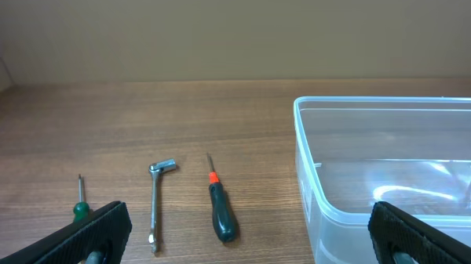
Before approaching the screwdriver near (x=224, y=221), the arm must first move 2.9 cm left and 13.6 cm down.
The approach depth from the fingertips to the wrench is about 21.6 cm.
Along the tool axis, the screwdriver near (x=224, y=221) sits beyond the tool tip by 12.3 cm.
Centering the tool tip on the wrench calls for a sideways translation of 12.4 cm left.
